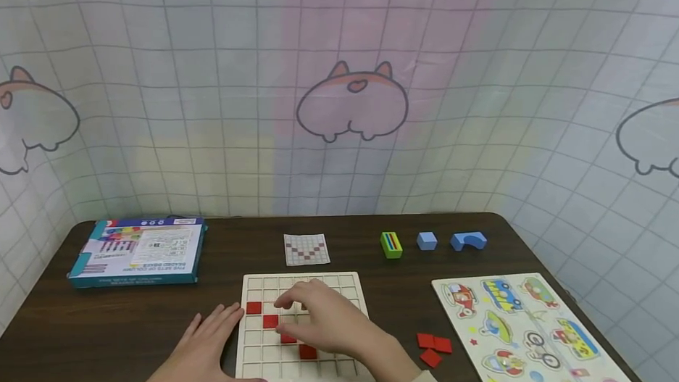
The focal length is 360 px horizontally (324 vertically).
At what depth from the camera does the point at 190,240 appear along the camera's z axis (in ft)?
2.35

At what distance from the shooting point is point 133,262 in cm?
64.8

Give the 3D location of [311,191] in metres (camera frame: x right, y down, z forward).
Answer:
(-0.065, 0.001, 0.828)

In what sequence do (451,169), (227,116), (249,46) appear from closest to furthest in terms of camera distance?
(249,46) < (227,116) < (451,169)

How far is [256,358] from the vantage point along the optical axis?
0.56m

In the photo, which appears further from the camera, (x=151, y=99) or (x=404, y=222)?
(x=404, y=222)

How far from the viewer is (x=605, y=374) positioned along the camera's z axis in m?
0.62

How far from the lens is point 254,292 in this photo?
66.3cm

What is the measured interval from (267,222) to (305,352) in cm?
36.3

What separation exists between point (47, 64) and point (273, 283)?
576 millimetres

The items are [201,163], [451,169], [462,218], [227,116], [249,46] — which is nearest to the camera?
[249,46]

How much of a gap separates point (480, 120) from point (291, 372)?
0.63 m

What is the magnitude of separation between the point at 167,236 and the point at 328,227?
1.176 ft

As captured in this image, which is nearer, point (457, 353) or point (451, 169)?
point (457, 353)

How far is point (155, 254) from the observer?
2.205 feet

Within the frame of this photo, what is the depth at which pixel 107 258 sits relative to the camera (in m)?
0.65

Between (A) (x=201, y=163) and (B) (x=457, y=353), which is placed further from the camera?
(A) (x=201, y=163)

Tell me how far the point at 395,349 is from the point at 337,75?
48.8 centimetres

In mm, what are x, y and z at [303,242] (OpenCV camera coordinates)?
(-81, 126, 792)

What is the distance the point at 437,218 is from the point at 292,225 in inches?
14.10

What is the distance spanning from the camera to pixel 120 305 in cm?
60.5

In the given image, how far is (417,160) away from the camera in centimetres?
80.2

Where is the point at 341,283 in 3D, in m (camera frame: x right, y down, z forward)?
(0.003, 0.196, 0.697)
